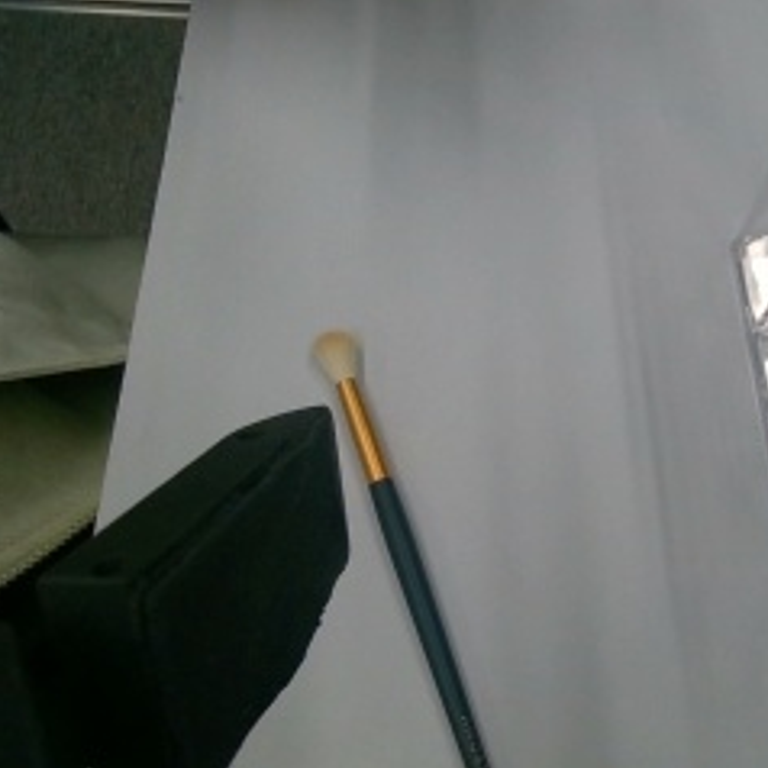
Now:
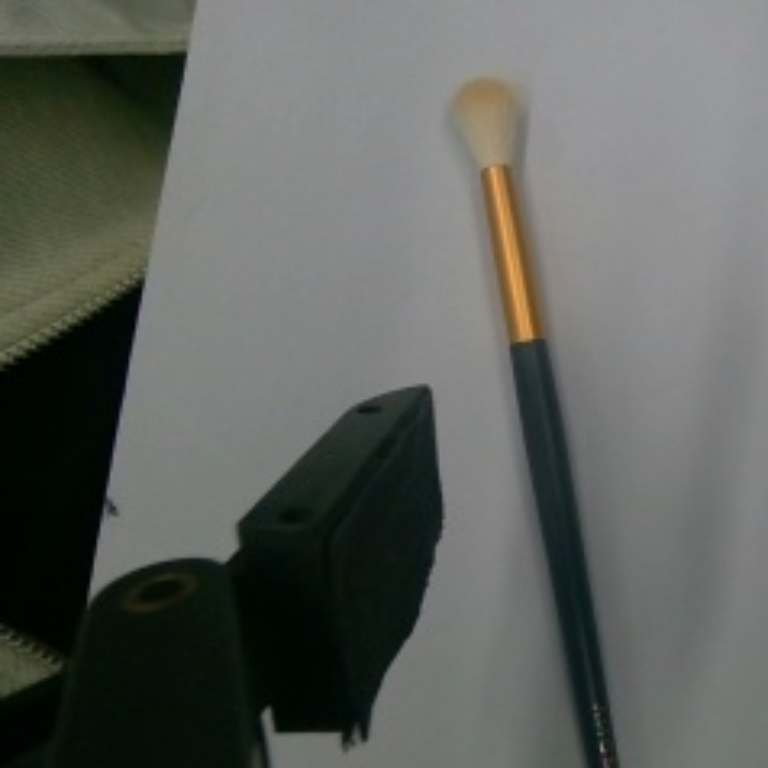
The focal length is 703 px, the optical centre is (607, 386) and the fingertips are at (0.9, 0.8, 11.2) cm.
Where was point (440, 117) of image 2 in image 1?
[305, 359]
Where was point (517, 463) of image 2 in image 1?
[384, 564]
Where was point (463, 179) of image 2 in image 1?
[324, 392]
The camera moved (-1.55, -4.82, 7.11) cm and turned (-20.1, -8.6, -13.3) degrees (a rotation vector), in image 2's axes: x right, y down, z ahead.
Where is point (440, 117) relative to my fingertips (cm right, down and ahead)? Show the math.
Same point in image 1: (305, 359)
Lens distortion: small
With the camera's turn undone = (305, 359) rotated by (20.1, 8.6, 13.3) degrees = (445, 46)
Parallax in y = 46 − 117 = -71 px
Pixels from centre = 46 − 386 = -340 px
Depth = (focal length × move down − pixels from centre × move ahead) ÷ parallax = (703 × (-4.82) − (-340) × 7.11) ÷ (-71) = (-3388.46 − (-2417.4)) ÷ (-71) = -971.06 ÷ (-71) = 13.7 cm
Right of the camera = (x − centre x) × depth ÷ focal length = (440 − 607) × 13.7 ÷ 703 = -3.3 cm
Down from the camera = (y − centre y) × depth ÷ focal length = (117 − 386) × 13.7 ÷ 703 = -5.2 cm
Offset = (right, down, depth) − fingertips = (-3.3, -5.2, 13.7) − (0.9, 0.8, 11.2) = (-4.2, -6.0, 2.5) cm
Between the fingers? no
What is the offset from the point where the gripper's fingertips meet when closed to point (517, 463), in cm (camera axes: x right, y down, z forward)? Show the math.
Same point in image 1: (384, 564)
Lens distortion: small
With the camera's turn undone = (384, 564) rotated by (20.1, 8.6, 13.3) degrees = (493, 272)
Parallax in y = 272 − 463 = -191 px
Pixels from centre = 272 − 386 = -114 px
Depth = (focal length × move down − pixels from centre × move ahead) ÷ parallax = (703 × (-4.82) − (-114) × 7.11) ÷ (-191) = (-3388.46 − (-810.54)) ÷ (-191) = -2577.92 ÷ (-191) = 13.5 cm
Right of the camera = (x − centre x) × depth ÷ focal length = (517 − 607) × 13.5 ÷ 703 = -1.7 cm
Down from the camera = (y − centre y) × depth ÷ focal length = (463 − 386) × 13.5 ÷ 703 = 1.5 cm
Offset = (right, down, depth) − fingertips = (-1.7, 1.5, 13.5) − (0.9, 0.8, 11.2) = (-2.6, 0.7, 2.3) cm
Between the fingers? no
